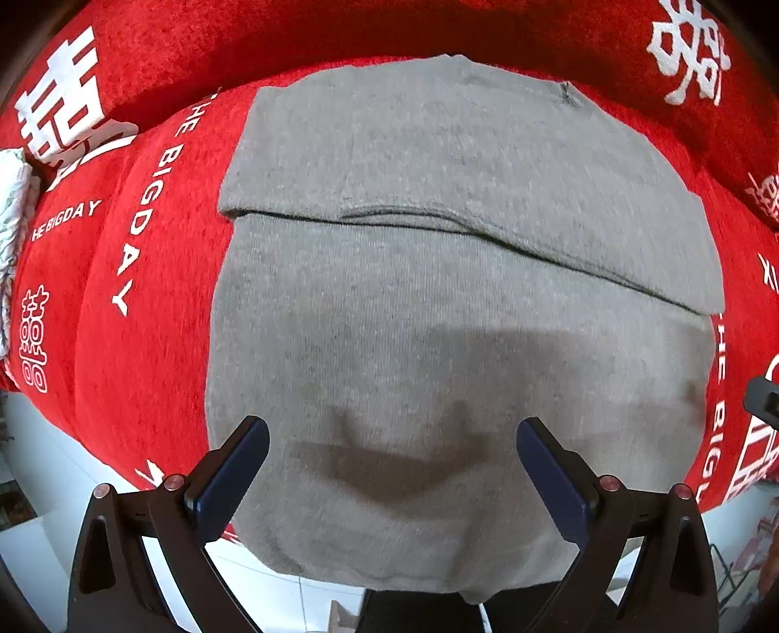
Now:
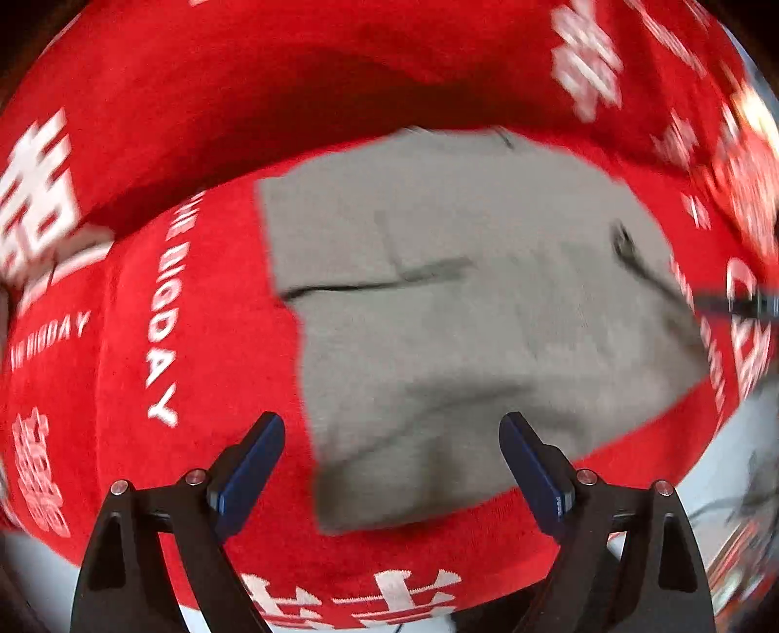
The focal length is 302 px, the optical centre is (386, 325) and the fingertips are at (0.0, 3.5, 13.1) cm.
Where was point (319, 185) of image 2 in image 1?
[307, 102]
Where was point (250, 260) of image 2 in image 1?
[221, 171]
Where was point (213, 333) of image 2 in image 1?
[170, 238]
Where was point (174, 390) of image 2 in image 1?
[131, 284]
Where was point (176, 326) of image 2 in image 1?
[148, 225]
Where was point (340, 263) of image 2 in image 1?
[284, 189]
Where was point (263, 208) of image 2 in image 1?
[247, 119]
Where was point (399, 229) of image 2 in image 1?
[365, 163]
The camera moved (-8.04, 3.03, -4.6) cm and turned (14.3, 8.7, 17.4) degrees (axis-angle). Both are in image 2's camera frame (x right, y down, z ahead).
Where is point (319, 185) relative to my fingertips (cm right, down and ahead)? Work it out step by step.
Same point in image 1: (307, 102)
Lens distortion: too large to triangulate
Depth by eye ≈ 27.5 cm
Right of the camera ≈ -6.7 cm
Down from the camera ≈ -14.0 cm
Offset = (right, down, depth) − fingertips = (-6.7, -14.0, 27.5) − (0.0, 3.5, 13.1) = (-6.7, -17.5, 14.4) cm
If I closed now, would that point be between the fingertips? no
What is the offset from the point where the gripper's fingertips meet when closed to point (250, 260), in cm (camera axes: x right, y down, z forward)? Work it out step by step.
Same point in image 1: (221, 171)
Lens distortion: too large to triangulate
Depth by eye ≈ 26.3 cm
Right of the camera ≈ -12.9 cm
Down from the camera ≈ -6.2 cm
Offset = (right, down, depth) − fingertips = (-12.9, -6.2, 26.3) − (0.0, 3.5, 13.1) = (-12.9, -9.7, 13.2) cm
If I closed now, would that point be between the fingertips? no
